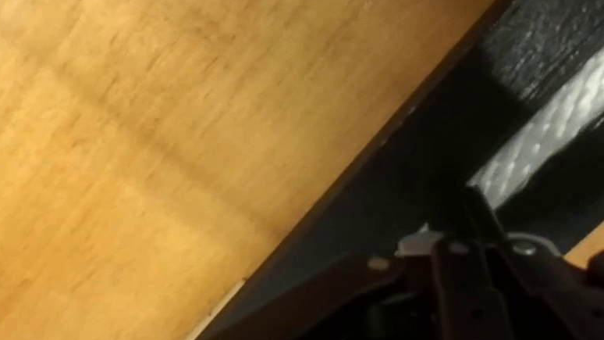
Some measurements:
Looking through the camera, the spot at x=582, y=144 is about 154 mm away.
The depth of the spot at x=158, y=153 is 232 mm.
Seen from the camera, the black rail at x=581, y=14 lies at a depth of 141 mm.
